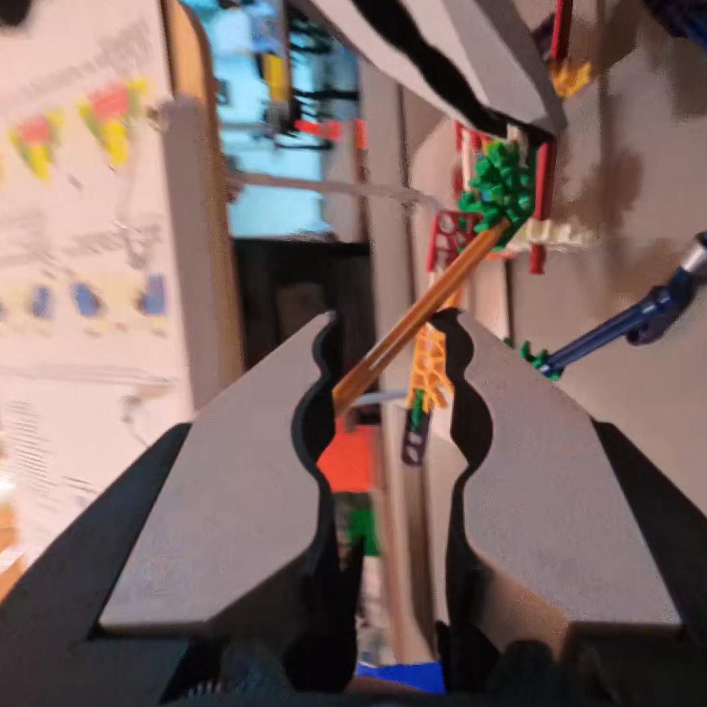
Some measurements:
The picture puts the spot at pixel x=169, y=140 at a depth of 27.9cm.
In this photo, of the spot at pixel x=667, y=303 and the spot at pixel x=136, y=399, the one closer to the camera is the spot at pixel x=667, y=303.
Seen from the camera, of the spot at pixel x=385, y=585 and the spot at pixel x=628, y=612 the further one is the spot at pixel x=385, y=585.
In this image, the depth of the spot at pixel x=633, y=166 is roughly 18.3cm.
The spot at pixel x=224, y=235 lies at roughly 30.1cm from the camera.
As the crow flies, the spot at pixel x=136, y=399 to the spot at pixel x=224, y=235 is 13.3cm.
